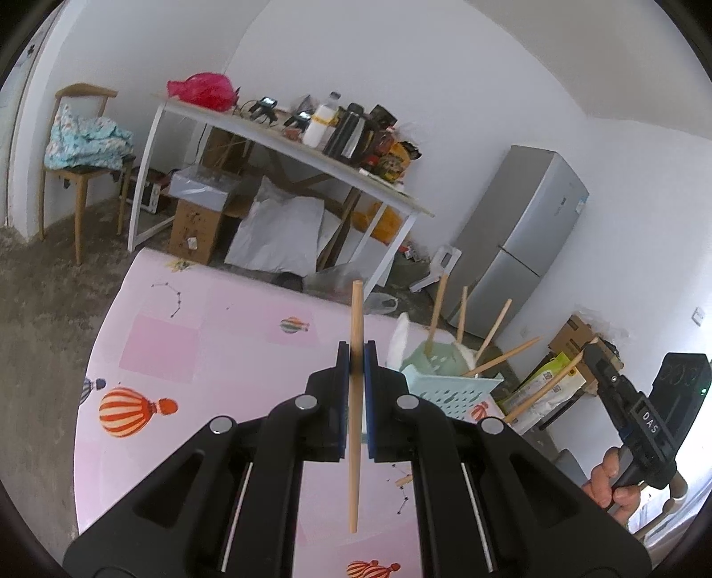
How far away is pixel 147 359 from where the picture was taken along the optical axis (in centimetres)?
24.1

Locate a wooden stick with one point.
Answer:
[354, 399]

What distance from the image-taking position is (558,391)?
1.141 meters

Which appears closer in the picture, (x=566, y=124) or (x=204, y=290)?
(x=204, y=290)

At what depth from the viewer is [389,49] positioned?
5.186ft

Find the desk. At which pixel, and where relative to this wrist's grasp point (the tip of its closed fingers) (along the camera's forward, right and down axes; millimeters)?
[213, 355], offset (178, -185, 59)

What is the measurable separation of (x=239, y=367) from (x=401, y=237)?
796mm

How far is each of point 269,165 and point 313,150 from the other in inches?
47.06

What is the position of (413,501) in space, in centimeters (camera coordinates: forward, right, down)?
(25.4, 7.0, 27.3)

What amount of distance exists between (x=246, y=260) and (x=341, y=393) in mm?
1403

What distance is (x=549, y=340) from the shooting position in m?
1.752

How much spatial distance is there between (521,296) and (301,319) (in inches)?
83.73

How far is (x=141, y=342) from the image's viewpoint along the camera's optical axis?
25.2cm

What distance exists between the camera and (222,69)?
1523mm

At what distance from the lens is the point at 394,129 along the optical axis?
1.726 metres

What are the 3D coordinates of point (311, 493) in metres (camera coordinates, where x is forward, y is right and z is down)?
(0.219, -0.048, 0.219)

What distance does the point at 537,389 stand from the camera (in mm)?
1226

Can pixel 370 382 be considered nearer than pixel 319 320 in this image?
Yes

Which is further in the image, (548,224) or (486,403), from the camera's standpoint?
(548,224)
